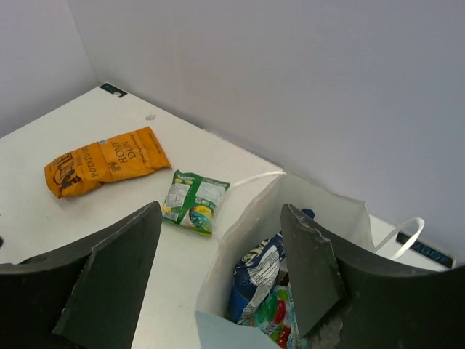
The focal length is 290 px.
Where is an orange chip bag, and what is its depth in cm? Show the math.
Location: (133, 154)
Endpoints: (46, 181), (160, 146)
Size in the image = √((160 − 46)² + (181 − 146)²) = 119 px
Actual size ≈ 27.2 cm
Depth = focal length × actual size / size in the image = 290 × 27.2 / 119 = 66.3 cm
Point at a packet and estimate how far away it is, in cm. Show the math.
Location: (194, 196)
Endpoints: (168, 191), (215, 208)
Size in the image = √((215 − 168)² + (208 − 191)²) = 50 px
Actual size ≈ 11.6 cm
Depth = focal length × actual size / size in the image = 290 × 11.6 / 50 = 67.3 cm
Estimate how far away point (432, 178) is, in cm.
52.2
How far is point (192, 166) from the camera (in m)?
0.729
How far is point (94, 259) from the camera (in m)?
0.079
